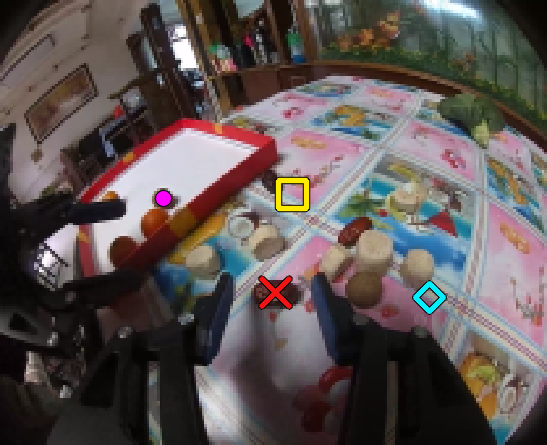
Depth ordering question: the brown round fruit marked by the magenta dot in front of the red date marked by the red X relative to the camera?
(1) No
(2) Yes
1

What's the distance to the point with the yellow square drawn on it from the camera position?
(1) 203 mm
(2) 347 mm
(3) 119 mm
1

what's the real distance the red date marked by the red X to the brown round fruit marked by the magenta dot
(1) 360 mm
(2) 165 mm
2

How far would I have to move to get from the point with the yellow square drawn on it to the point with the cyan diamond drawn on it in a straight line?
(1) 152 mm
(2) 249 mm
1

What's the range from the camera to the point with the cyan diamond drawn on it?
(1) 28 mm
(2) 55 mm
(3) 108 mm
3

